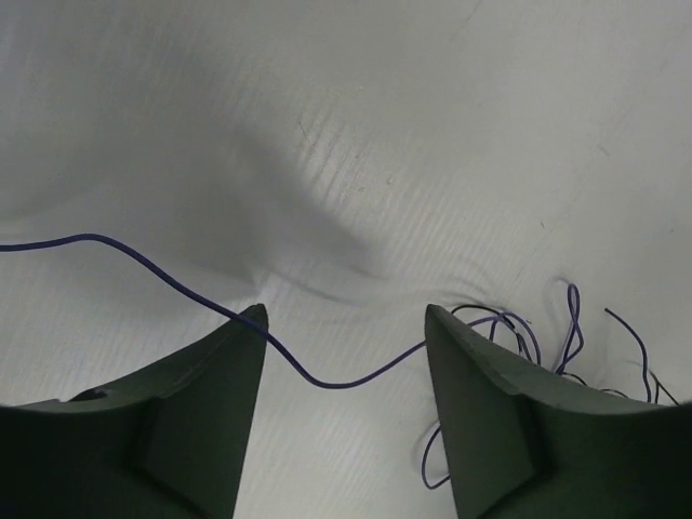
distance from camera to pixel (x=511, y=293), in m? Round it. Its depth is about 0.21 m.
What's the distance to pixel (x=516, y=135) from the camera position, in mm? It's about 175 mm away.
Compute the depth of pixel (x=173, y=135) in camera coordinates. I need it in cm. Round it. Looks like 13 cm.
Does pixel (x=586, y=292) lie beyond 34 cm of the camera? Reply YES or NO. NO
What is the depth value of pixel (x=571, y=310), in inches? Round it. The camera is 9 in from pixel (x=571, y=310).
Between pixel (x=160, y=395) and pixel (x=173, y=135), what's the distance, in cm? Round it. Straight line: 9 cm.
